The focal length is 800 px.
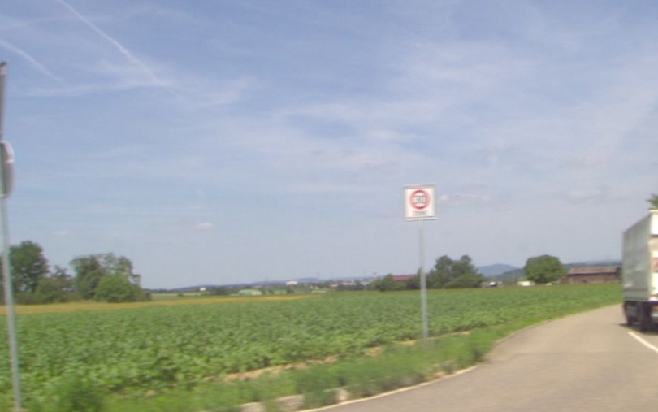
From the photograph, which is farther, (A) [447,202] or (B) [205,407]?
(A) [447,202]

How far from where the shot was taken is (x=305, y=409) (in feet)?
32.6

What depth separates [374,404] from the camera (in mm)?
10109

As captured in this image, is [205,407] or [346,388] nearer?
[205,407]

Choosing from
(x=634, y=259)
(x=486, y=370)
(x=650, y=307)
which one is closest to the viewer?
(x=486, y=370)

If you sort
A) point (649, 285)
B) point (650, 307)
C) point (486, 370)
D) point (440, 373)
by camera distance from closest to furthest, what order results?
point (440, 373) < point (486, 370) < point (649, 285) < point (650, 307)

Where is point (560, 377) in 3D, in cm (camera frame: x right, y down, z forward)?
(373, 264, 1242)

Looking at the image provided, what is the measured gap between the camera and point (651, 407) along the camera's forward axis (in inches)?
358

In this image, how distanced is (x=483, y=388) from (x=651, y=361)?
5247 mm

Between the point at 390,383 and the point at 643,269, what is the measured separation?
1631 cm

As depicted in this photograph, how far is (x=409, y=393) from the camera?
36.3 ft

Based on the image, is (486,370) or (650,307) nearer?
(486,370)

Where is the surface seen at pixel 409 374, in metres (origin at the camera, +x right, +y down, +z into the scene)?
(1.24, 2.46, 11.89)

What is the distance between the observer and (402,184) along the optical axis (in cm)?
1615

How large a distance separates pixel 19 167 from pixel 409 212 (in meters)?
8.81

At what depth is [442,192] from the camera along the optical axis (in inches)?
632

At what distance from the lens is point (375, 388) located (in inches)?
435

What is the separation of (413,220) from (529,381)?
16.7ft

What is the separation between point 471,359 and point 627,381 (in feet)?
11.7

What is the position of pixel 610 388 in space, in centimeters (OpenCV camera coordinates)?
(406, 250, 1103)

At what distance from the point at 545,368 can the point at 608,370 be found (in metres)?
1.09

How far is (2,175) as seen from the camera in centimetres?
891

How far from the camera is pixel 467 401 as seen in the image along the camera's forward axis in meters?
10.2
